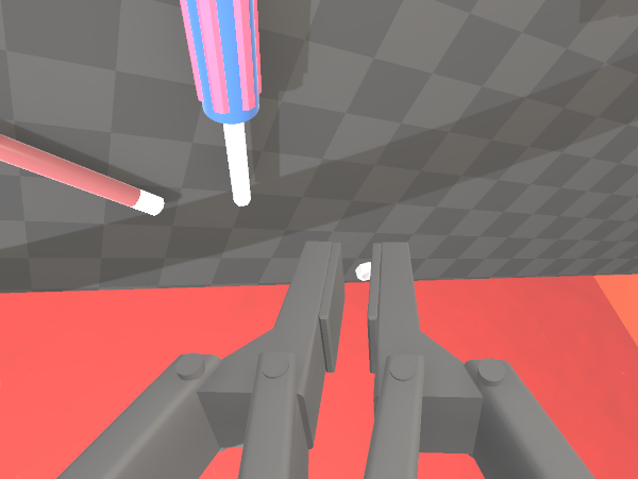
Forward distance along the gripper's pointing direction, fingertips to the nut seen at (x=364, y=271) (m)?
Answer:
0.199
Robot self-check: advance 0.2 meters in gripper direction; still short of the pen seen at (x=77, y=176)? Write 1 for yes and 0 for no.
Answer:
0
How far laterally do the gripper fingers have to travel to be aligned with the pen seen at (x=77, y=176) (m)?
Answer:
left: 0.146
